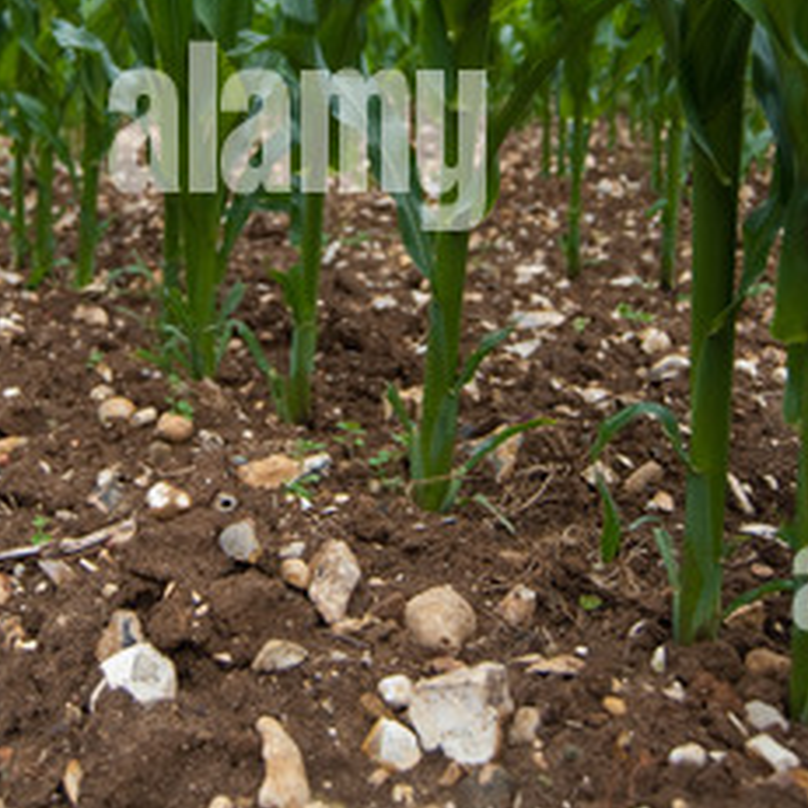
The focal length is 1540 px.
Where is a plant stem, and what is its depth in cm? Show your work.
Pixel: (711, 376)
Endpoints: (690, 641), (739, 96)
Span in pixels = √((739 - 690)² + (641 - 96)²) = 547 px
Actual span ≈ 30.1 cm
Depth = focal length × actual span / span in pixels = 1540 × 30.1 / 547 = 84.7 cm
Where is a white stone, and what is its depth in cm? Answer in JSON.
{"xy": [281, 774], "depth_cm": 80.1}
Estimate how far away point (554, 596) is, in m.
0.945
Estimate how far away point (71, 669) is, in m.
0.908
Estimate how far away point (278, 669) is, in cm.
89.2
